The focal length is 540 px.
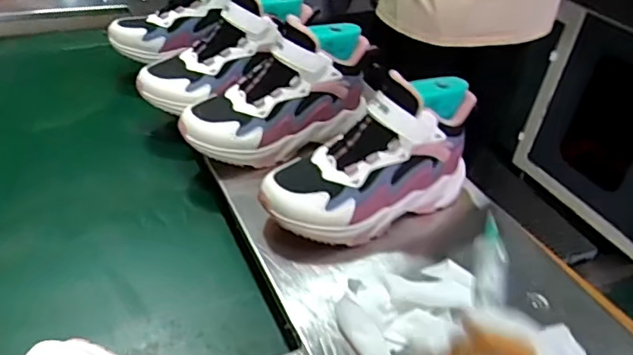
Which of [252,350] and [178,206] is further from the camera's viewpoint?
[178,206]

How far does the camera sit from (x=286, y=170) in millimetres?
552

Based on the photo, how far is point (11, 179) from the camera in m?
0.633

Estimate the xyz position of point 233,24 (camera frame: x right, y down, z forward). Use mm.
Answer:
(-108, -199, 694)

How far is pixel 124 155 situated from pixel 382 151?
35.6 cm

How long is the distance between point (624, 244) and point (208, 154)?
1444 millimetres

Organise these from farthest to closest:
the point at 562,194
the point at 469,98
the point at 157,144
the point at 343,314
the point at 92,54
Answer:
the point at 562,194, the point at 92,54, the point at 157,144, the point at 469,98, the point at 343,314

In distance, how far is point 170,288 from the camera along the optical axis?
544mm

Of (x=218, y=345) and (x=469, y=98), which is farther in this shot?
(x=469, y=98)

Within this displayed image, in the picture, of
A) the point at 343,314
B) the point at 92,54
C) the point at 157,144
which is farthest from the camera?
the point at 92,54

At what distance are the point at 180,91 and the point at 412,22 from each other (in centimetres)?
52.9

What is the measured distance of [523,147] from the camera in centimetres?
187.7

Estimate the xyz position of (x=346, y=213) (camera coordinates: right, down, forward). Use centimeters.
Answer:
(3.0, 3.6, 54.3)

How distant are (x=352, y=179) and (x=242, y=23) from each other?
282mm

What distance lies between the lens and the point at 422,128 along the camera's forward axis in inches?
21.44

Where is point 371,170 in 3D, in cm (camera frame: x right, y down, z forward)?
(5.5, -0.7, 54.7)

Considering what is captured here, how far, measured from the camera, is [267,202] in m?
0.541

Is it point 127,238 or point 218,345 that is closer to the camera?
point 218,345

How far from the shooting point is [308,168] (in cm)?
55.8

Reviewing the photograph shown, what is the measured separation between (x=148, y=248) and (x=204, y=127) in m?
0.149

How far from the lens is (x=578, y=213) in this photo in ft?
5.784

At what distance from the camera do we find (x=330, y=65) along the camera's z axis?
0.644m

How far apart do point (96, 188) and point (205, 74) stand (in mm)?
198
